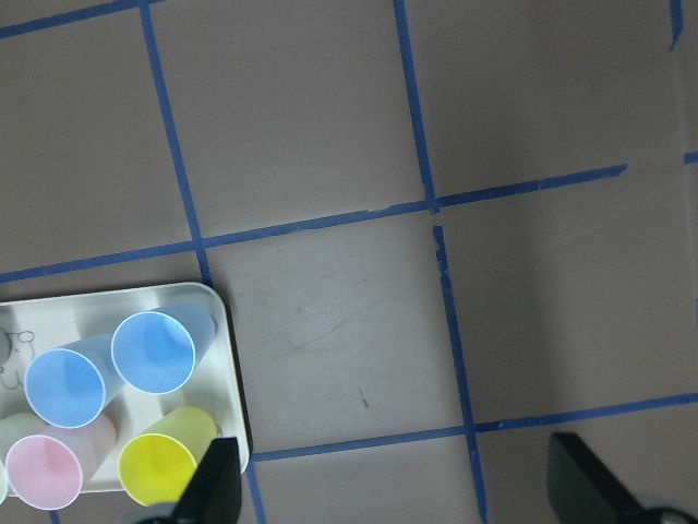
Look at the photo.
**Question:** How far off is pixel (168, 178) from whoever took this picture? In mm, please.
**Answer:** Approximately 509 millimetres.

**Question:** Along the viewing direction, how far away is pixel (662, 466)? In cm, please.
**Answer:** It's about 52.2 centimetres away.

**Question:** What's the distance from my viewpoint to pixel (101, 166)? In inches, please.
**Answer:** Around 20.1 inches.

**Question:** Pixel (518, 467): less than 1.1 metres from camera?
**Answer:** Yes.

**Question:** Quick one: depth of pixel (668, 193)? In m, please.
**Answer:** That's 0.479 metres.

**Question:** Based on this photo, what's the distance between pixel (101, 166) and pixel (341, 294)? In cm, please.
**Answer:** Best guess: 27.5 centimetres.

